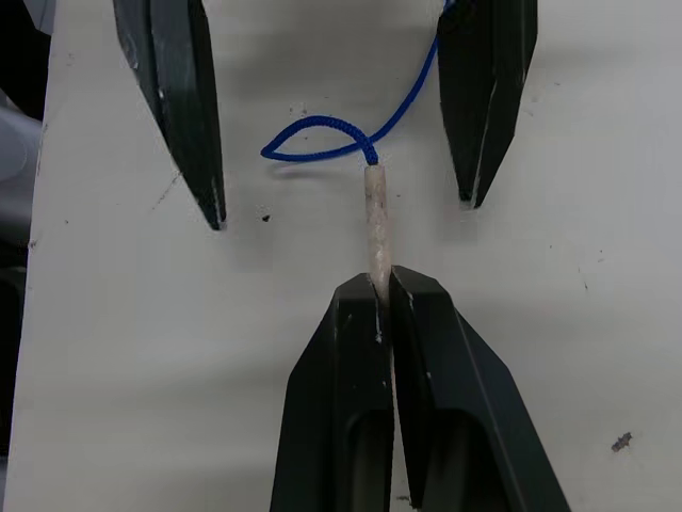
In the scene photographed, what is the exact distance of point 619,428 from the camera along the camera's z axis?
0.112 metres

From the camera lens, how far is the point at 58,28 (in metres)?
0.151

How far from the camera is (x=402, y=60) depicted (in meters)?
0.142

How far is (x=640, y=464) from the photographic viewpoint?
10.9 cm

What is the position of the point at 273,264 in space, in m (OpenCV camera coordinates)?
(-0.020, 0.003, 0.123)

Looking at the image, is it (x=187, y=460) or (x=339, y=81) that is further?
(x=339, y=81)

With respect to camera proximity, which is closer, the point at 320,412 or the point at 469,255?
the point at 320,412

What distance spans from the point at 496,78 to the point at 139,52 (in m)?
0.076

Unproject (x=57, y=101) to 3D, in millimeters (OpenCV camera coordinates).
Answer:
(-97, -51, 141)

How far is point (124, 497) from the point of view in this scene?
0.338 ft

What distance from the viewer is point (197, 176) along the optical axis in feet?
0.305

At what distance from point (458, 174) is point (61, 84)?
5.41 inches

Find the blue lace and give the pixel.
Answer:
[321,140]

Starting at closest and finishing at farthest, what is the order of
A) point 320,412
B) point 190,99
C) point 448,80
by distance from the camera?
point 320,412
point 190,99
point 448,80

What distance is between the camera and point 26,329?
0.383ft

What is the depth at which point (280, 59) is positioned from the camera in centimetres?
14.1
